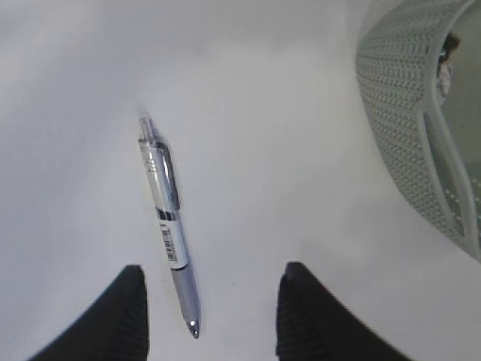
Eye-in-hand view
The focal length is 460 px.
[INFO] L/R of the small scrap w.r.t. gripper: Right.
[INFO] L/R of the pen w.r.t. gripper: Left.
